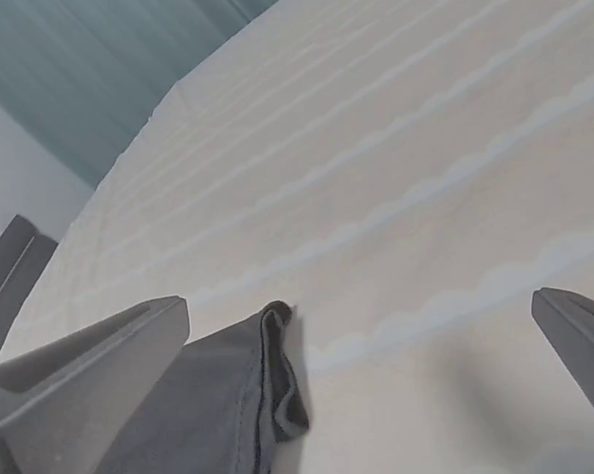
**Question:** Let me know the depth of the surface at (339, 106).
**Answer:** It's roughly 34.3 cm from the lens.

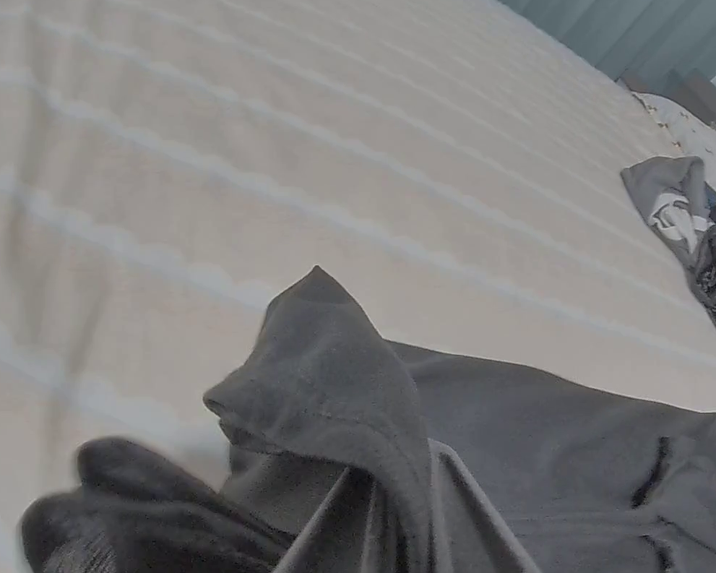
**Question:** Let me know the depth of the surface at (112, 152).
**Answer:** It's roughly 20.7 cm from the lens.

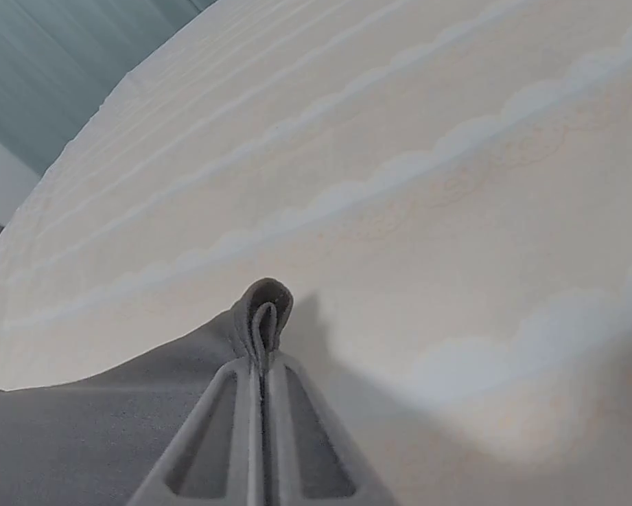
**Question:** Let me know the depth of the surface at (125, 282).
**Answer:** It's roughly 19.9 cm from the lens.

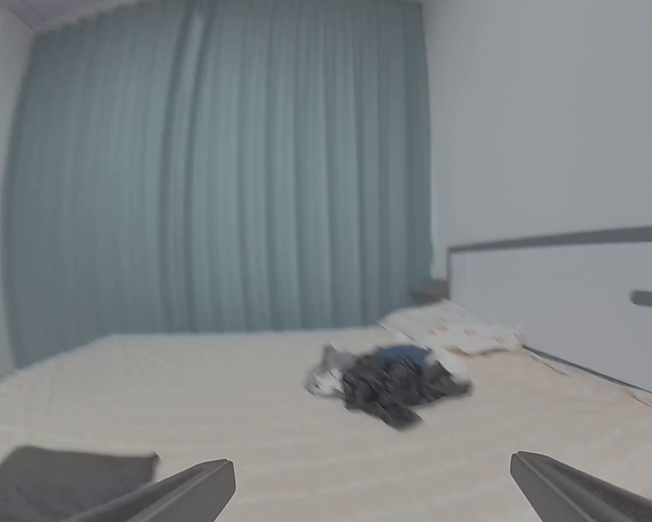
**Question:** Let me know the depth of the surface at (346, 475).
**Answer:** It's roughly 43.1 cm from the lens.

